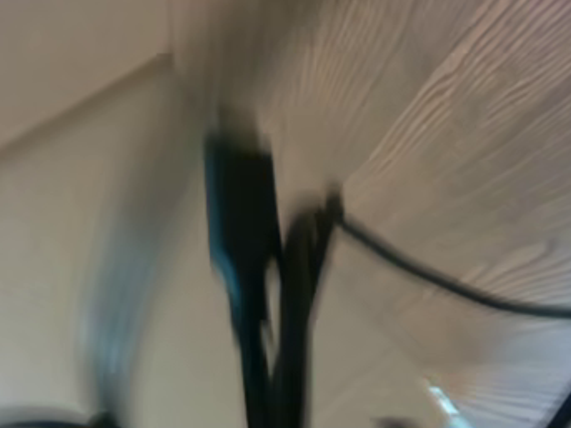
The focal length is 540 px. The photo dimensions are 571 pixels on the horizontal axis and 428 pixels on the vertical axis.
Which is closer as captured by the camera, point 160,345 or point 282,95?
point 282,95

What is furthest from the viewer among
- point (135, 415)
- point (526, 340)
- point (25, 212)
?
point (25, 212)

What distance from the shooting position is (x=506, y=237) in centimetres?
49.4

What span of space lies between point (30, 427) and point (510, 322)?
0.688 m

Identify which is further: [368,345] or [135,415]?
[368,345]

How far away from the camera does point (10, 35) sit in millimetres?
659

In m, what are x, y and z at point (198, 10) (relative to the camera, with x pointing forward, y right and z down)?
(0.722, -0.115, -0.267)

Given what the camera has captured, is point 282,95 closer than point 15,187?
Yes

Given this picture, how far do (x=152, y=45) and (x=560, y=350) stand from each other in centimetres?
73.6

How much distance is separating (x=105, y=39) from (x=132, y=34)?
50 mm

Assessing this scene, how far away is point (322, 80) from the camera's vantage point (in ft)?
1.922

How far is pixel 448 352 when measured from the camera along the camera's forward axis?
742 mm

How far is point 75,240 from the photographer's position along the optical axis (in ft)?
2.865

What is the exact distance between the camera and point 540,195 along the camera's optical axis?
1.410ft

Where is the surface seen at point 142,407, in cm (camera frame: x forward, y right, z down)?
(80.8, -22.1, 29.8)

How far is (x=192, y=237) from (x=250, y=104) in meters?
0.255

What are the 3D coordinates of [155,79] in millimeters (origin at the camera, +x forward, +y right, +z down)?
(980, -236, -243)

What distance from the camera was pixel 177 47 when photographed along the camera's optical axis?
34.43 inches

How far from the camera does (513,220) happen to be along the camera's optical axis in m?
0.472

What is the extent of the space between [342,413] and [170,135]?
54.9 centimetres

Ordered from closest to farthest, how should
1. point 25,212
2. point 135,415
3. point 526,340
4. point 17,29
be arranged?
point 526,340 → point 17,29 → point 135,415 → point 25,212

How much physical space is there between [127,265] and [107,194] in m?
0.129

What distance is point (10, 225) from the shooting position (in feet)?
2.843
